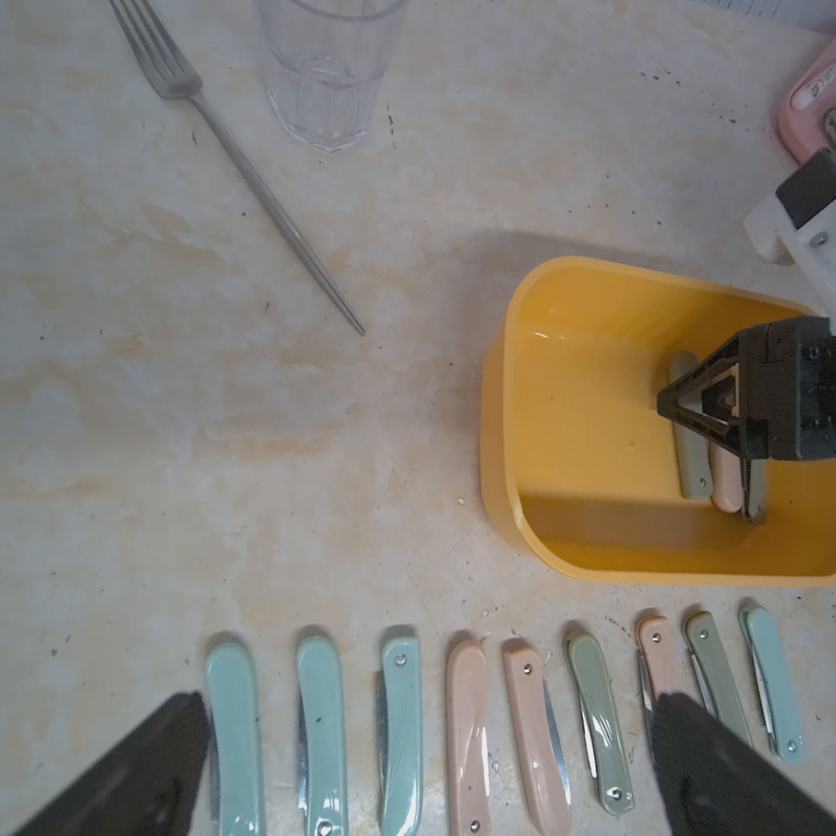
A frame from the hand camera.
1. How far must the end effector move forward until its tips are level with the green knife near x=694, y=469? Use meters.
About 0.210 m.
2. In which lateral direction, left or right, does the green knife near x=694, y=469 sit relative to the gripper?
Hmm, right.
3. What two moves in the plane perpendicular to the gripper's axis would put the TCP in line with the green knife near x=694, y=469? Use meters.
Move the gripper 0.195 m to the right and 0.078 m down.
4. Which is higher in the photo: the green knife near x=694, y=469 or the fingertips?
In the photo, the green knife near x=694, y=469 appears higher than the fingertips.
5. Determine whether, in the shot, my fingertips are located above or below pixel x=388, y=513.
In the shot, the fingertips are below pixel x=388, y=513.
